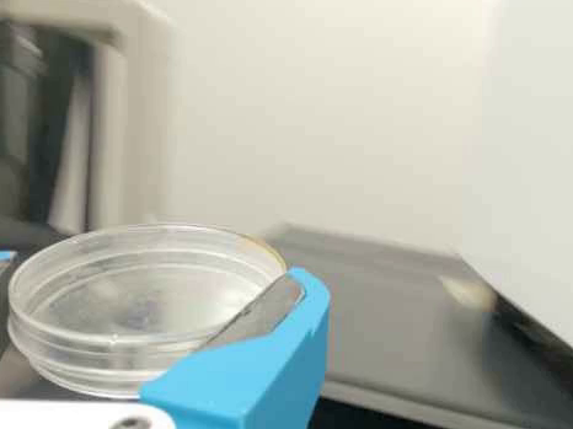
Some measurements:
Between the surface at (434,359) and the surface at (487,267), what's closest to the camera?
the surface at (434,359)
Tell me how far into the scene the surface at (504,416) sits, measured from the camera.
about 36.6 centimetres
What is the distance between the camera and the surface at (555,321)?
about 41.6 centimetres
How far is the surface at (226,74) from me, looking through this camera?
about 109.9 centimetres
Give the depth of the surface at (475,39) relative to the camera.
about 97.6 centimetres
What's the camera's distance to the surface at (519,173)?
about 52.6 centimetres
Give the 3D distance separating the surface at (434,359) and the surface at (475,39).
about 70.7 centimetres
